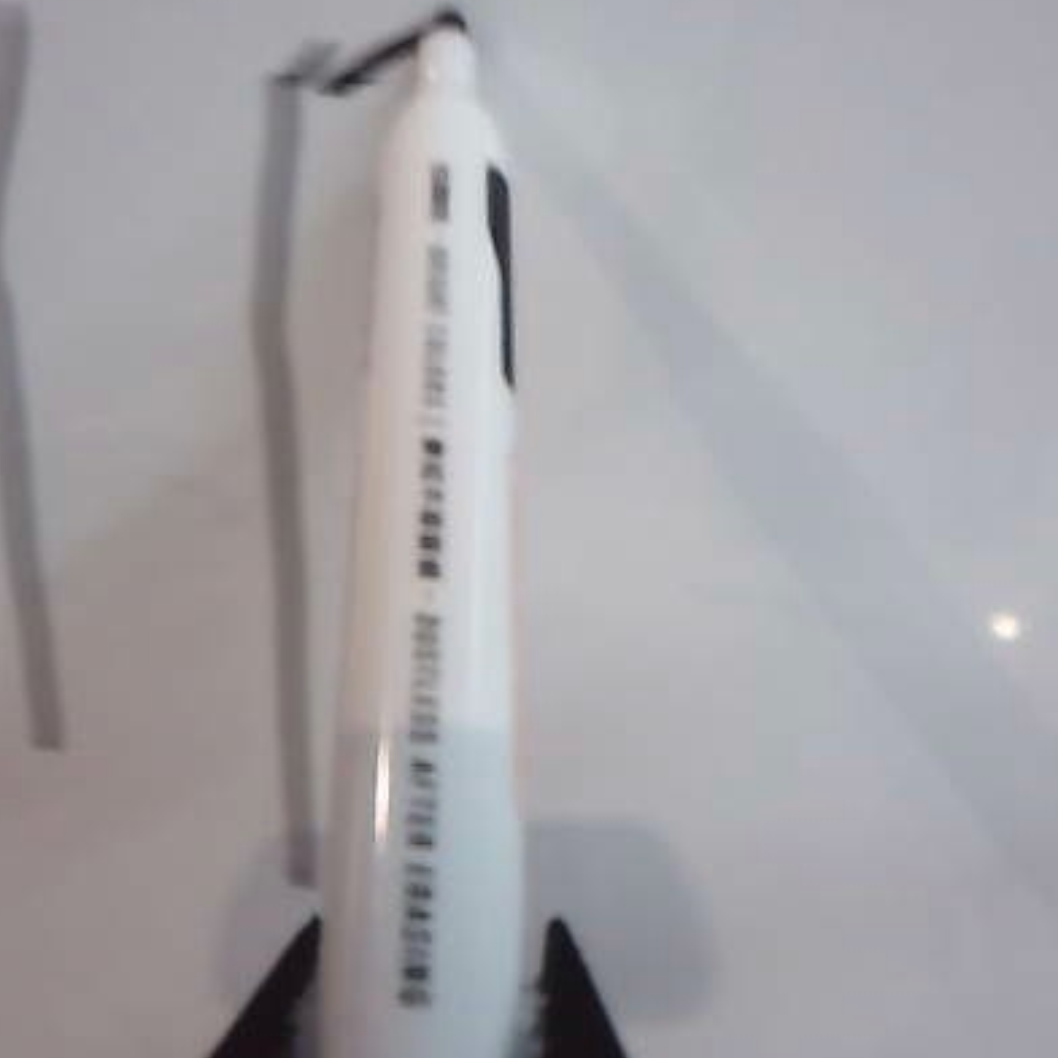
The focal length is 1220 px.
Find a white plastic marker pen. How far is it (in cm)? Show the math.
Position in the image: (422, 859)
Endpoints: (352, 565), (511, 570)
Size in the image = √((511 − 352)² + (570 − 565)²) = 159 px
True size ≈ 1.2 cm
Distance = focal length × true size ÷ size in the image = 1220 × 1.2 ÷ 159 = 9.2 cm
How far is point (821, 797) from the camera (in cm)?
17.4
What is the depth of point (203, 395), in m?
0.18
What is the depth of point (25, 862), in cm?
22.8
